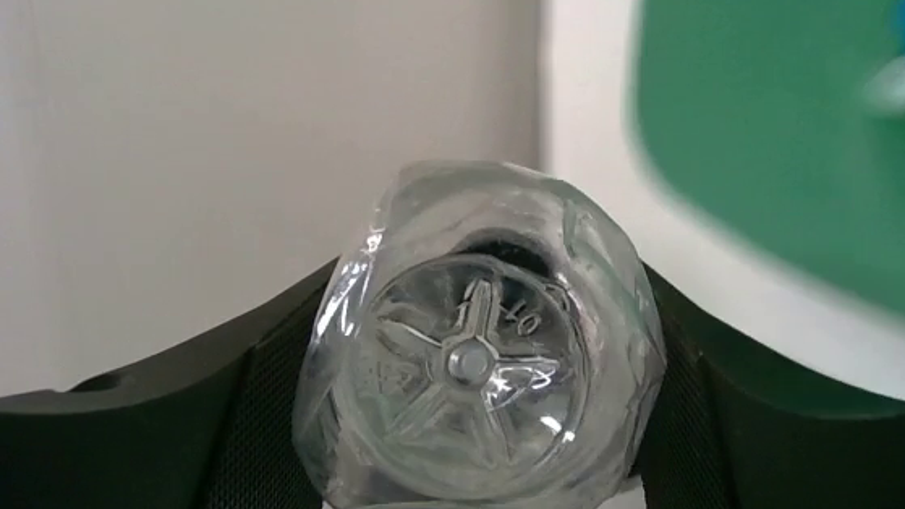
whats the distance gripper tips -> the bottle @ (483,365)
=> about 0.052 m
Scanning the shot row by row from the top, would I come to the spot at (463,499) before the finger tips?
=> no
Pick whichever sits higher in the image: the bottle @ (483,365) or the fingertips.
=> the fingertips
